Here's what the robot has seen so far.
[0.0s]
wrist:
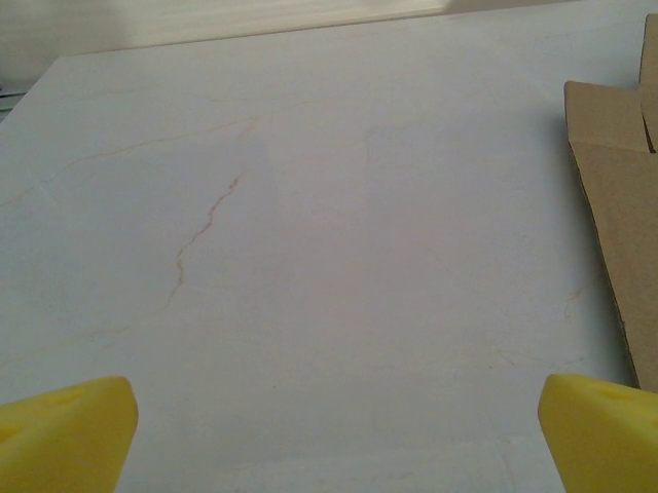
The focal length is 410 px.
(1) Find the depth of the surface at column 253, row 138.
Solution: approximately 27.9 centimeters
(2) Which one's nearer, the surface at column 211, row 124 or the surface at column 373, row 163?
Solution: the surface at column 373, row 163
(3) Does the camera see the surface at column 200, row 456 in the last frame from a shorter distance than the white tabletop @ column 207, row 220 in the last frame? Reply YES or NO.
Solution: YES
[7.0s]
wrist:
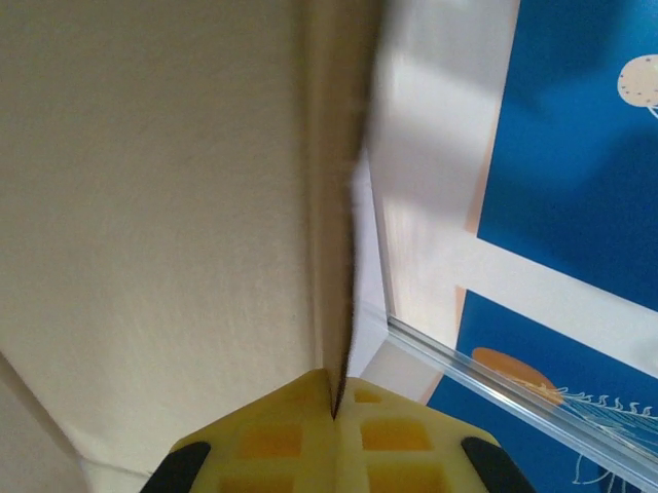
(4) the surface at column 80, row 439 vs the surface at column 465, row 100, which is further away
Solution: the surface at column 465, row 100
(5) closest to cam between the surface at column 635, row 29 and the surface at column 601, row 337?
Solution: the surface at column 635, row 29
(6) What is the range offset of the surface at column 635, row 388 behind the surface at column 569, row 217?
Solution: approximately 14.0 centimeters
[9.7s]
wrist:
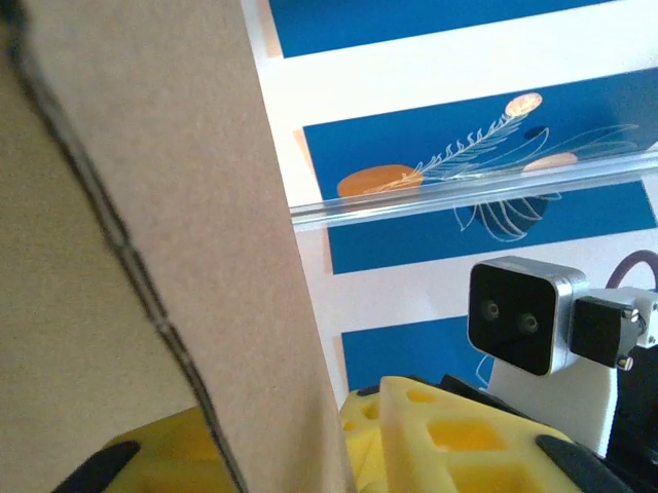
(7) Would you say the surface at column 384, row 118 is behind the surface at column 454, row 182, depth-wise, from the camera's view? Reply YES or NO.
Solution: NO
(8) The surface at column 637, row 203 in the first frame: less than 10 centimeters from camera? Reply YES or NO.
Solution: NO
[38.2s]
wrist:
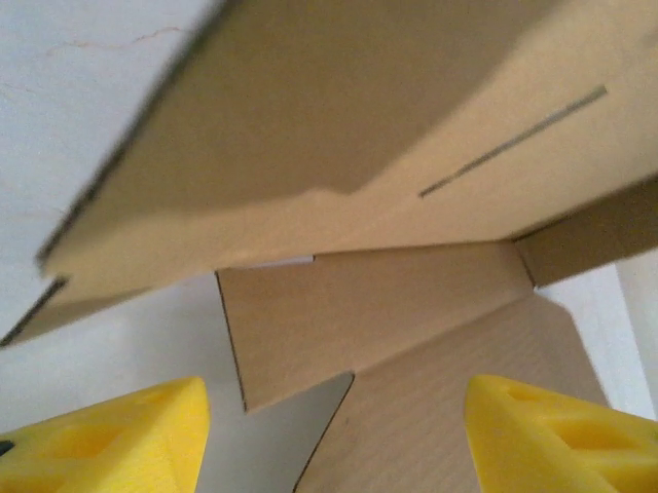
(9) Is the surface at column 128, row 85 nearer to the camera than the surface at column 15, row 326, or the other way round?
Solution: the surface at column 15, row 326
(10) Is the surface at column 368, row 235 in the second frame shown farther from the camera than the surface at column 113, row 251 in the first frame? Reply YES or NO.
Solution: YES
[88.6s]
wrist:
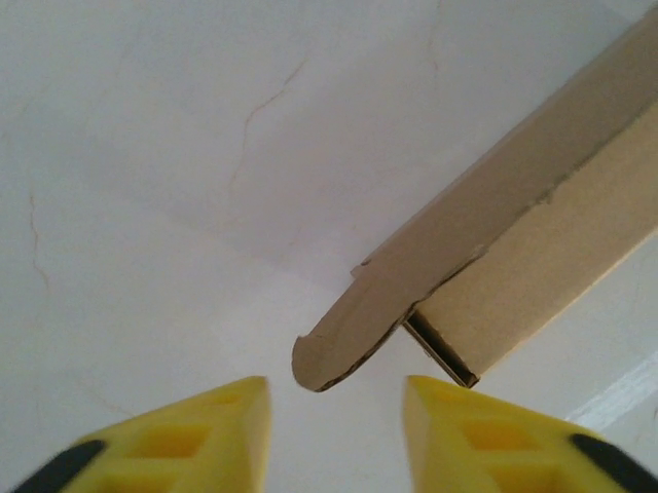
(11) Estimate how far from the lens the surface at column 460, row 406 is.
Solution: approximately 7.6 centimeters
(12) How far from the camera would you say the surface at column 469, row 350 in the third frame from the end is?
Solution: approximately 72.0 centimeters
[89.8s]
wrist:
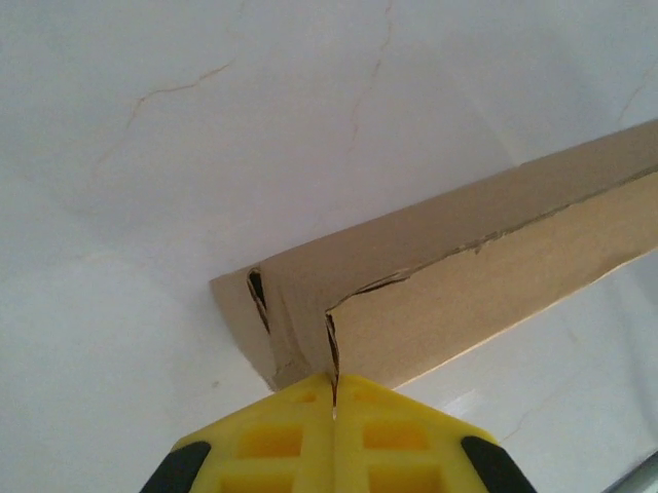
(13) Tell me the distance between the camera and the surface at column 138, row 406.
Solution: approximately 24.7 centimeters
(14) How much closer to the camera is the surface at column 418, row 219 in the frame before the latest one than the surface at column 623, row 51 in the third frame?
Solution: 18.6 centimeters
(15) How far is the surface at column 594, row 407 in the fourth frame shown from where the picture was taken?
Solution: approximately 7.3 centimeters
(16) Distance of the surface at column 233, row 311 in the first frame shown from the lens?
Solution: approximately 18.9 centimeters
